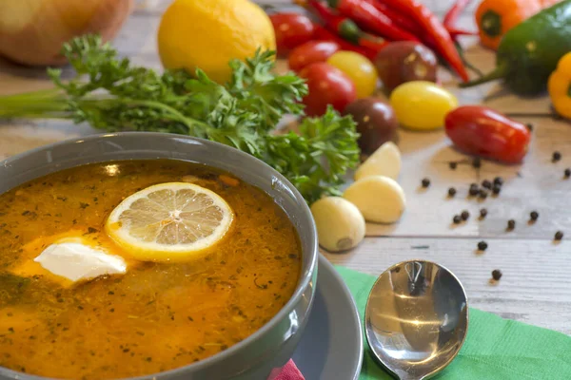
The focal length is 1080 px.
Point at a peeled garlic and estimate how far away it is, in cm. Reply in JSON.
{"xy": [377, 199], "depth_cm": 50.4}
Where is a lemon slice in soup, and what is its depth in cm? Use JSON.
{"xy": [169, 221], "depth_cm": 41.5}
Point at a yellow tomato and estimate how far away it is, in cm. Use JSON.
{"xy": [422, 104], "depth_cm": 57.5}
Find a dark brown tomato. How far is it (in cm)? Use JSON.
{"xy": [405, 64], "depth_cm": 60.5}
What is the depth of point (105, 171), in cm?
43.8
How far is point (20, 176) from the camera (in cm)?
42.3
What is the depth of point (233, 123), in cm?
47.6
